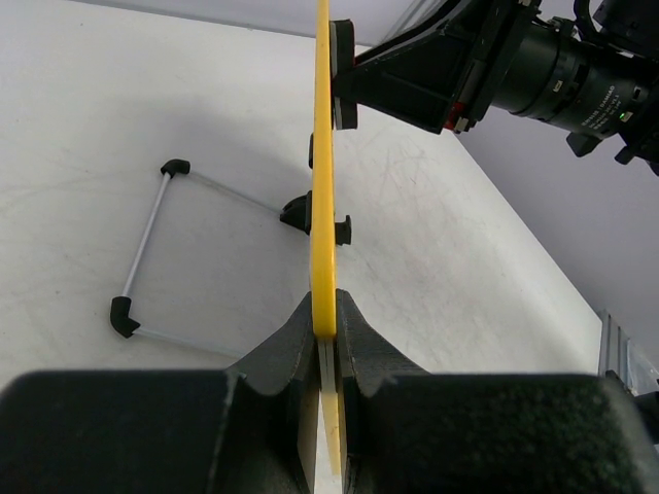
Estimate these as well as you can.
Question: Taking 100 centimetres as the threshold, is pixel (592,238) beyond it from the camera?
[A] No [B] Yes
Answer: A

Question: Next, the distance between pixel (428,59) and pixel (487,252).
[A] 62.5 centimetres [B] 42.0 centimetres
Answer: B

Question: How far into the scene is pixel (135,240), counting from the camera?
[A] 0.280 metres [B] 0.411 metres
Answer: A

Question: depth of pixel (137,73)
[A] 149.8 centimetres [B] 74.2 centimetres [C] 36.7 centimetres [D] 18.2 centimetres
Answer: C

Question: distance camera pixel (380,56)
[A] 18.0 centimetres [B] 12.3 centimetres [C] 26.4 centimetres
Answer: C

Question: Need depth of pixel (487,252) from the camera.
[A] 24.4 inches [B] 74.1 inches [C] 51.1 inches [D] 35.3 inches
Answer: A

